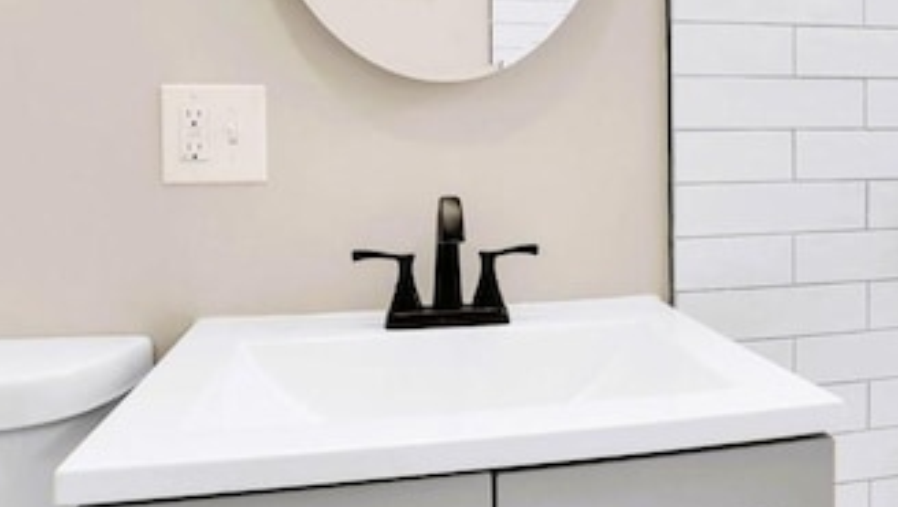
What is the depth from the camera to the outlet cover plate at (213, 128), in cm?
121.4
